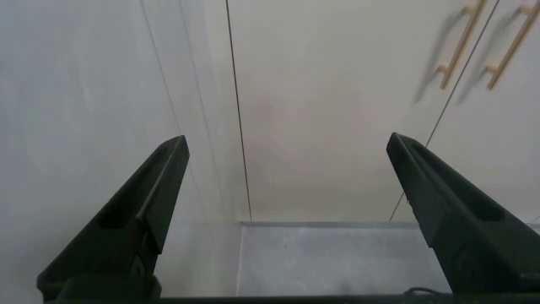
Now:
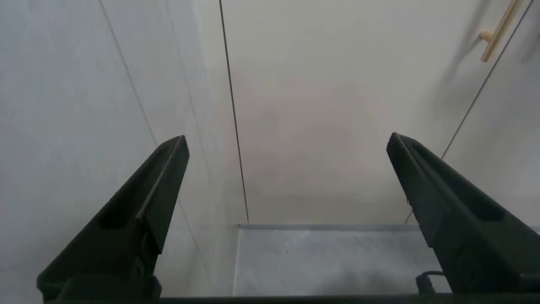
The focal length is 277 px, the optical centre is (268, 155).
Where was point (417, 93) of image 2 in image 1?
[391, 112]
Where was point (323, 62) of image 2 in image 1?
[313, 89]
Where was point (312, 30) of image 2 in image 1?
[304, 66]
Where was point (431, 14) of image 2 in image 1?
[397, 53]
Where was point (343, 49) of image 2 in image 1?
[329, 79]
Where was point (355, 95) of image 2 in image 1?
[341, 114]
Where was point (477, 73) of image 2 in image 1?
[440, 96]
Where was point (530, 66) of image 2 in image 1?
[481, 91]
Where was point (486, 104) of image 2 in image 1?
[450, 120]
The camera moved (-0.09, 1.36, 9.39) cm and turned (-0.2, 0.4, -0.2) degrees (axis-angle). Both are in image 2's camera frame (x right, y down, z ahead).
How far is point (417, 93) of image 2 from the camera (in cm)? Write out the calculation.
Same point in image 1: (391, 112)
Lens distortion: small
With the camera's turn undone = (391, 112) rotated by (0.2, -0.4, 0.2) degrees = (389, 112)
Parallax in x = 389 - 417 = -28 px
Pixels from centre = 389 - 268 = 121 px
Depth = (focal length * move right - pixels from centre * move ahead) / parallax = (277 * (-0.09) - 121 * 9.39) / (-28) = (-24.93 - 1136.19) / (-28) = -1161.12 / (-28) = 41.5 cm
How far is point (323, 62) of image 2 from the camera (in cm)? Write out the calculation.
Same point in image 1: (313, 89)
Lens distortion: small
With the camera's turn undone = (313, 89) rotated by (0.2, -0.4, 0.2) degrees = (311, 88)
Parallax in y = 88 - 62 = 26 px
Pixels from centre = 88 - 155 = -67 px
Depth = (focal length * move down - pixels from centre * move ahead) / parallax = (277 * 1.36 - (-67) * 9.39) / 26 = (376.72 - (-629.13)) / 26 = 1005.85 / 26 = 38.7 cm
